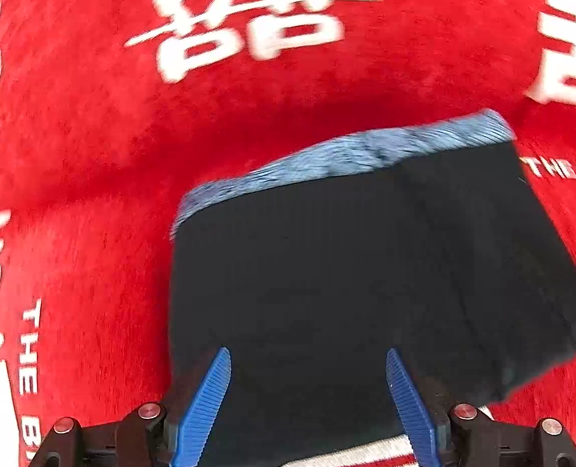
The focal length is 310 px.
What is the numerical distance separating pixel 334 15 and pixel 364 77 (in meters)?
0.073

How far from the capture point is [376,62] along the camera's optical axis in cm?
26.2

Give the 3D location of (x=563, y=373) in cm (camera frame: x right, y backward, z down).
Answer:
(23.4, -16.4, 11.2)

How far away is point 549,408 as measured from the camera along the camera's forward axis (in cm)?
15.3

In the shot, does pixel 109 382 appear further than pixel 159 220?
No

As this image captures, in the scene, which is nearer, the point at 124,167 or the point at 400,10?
the point at 400,10

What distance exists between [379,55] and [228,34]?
0.464 feet

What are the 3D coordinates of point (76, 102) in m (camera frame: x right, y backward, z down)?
(-0.216, -0.243, -0.140)

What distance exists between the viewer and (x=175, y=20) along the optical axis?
0.207 meters

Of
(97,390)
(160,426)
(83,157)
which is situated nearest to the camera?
(160,426)

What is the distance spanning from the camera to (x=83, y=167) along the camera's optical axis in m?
0.295

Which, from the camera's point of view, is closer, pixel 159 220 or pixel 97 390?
pixel 97 390

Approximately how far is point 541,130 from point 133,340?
518 mm

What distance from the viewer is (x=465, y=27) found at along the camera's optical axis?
221mm

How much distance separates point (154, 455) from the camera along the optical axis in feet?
0.190

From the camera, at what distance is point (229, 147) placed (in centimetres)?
31.5

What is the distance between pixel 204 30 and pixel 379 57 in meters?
0.163

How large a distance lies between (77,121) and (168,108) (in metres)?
0.105

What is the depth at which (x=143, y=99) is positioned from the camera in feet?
0.859

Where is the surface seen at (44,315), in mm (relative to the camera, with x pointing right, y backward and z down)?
(-264, -248, 78)

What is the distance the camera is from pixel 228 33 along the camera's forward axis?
227 millimetres

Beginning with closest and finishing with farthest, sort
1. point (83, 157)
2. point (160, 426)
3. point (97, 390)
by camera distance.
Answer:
point (160, 426) → point (97, 390) → point (83, 157)

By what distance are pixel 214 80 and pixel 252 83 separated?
0.119 ft
